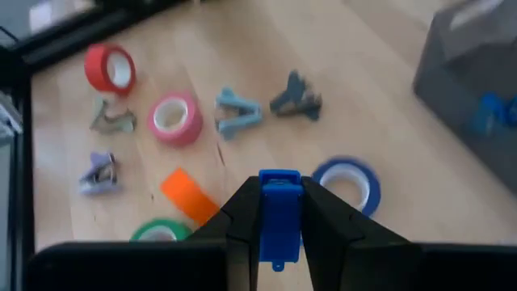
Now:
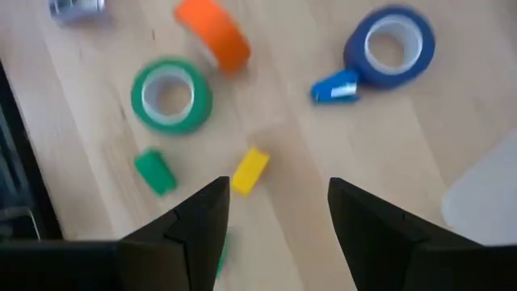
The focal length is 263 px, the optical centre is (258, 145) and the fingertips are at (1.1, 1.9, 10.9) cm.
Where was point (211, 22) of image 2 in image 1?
[186, 192]
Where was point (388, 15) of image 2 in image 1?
[337, 164]
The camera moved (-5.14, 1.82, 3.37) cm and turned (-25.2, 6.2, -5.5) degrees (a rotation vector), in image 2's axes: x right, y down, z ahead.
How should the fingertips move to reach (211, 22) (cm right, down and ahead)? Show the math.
Match in image 1: (186, 192)
Lens distortion: small
Corrected for the turn = (186, 192) rotated by (25.2, -6.2, 5.5) degrees = (153, 65)
Disparity in x = 153 - 211 = -58 px
Pixels from centre = 153 - 258 = -105 px
Depth = (focal length · move right - pixels from centre · move ahead) / disparity = (263 · (-5.14) - (-105) · 3.37) / (-58) = (-1351.82 - (-353.85)) / (-58) = -997.97 / (-58) = 17.2 cm
Right of the camera ≈ -3.1 cm
Down from the camera ≈ -8.2 cm
Offset = (right, down, depth) - fingertips = (-3.1, -8.2, 17.2) - (1.1, 1.9, 10.9) = (-4.2, -10.1, 6.3) cm
Would closing now pinch that exact spot? no
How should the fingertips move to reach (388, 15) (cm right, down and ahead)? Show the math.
Match in image 1: (337, 164)
Lens distortion: small
Corrected for the turn = (337, 164) rotated by (25.2, -6.2, 5.5) degrees = (314, 52)
Disparity in x = 314 - 388 = -74 px
Pixels from centre = 314 - 258 = 56 px
Depth = (focal length · move right - pixels from centre · move ahead) / disparity = (263 · (-5.14) - 56 · 3.37) / (-74) = (-1351.82 - 188.72) / (-74) = -1540.54 / (-74) = 20.8 cm
Right of the camera ≈ 10.5 cm
Down from the camera ≈ -10.4 cm
Offset = (right, down, depth) - fingertips = (10.5, -10.4, 20.8) - (1.1, 1.9, 10.9) = (9.4, -12.3, 9.9) cm
Would closing now pinch that exact spot? no
